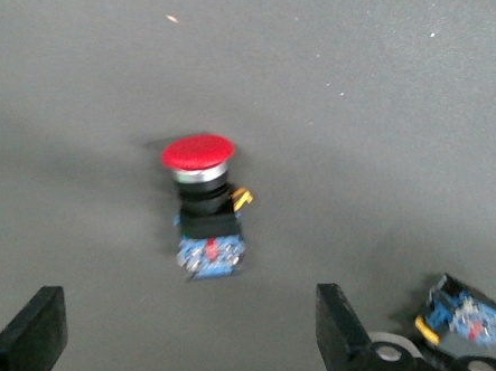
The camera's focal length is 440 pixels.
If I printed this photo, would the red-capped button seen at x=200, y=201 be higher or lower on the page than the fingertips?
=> higher
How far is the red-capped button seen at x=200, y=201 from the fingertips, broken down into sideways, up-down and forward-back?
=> right: 0.0 centimetres; up: 2.9 centimetres; forward: 6.8 centimetres
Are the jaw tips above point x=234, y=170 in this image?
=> no
